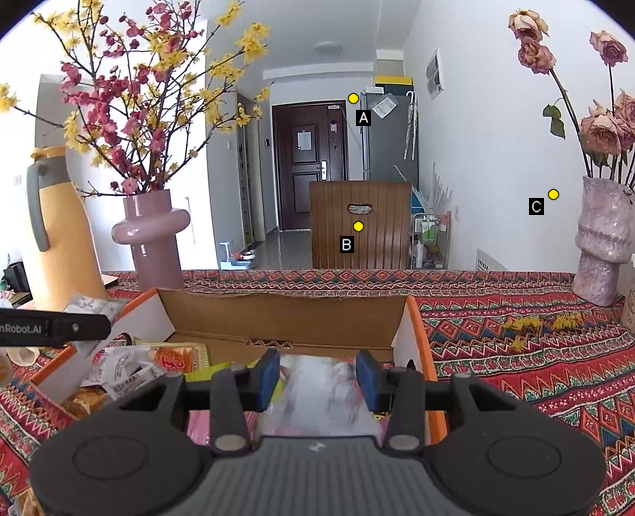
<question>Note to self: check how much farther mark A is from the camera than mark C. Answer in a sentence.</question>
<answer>The depth offset of mark A relative to mark C is 3.09 metres.</answer>
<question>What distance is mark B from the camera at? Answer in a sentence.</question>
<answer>The distance from the camera to mark B is 1.10 metres.</answer>
